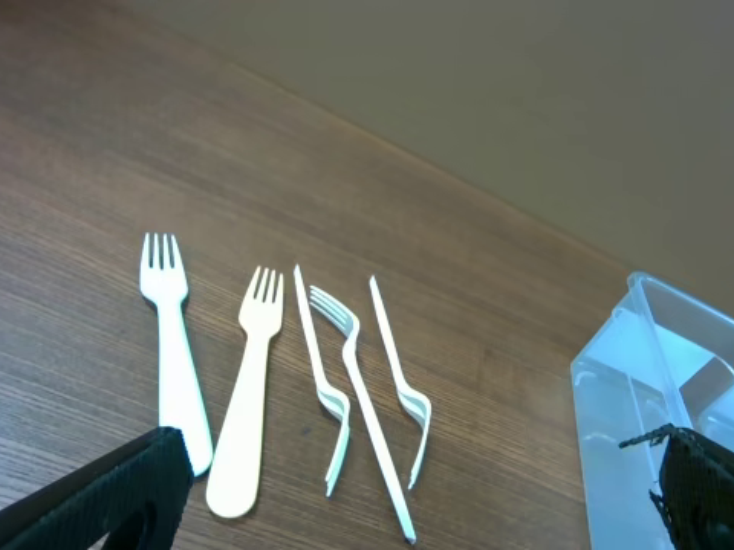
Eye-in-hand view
fingertip proximity winner the utensil @ (234, 475) vs the white plastic fork @ (415, 402): The utensil
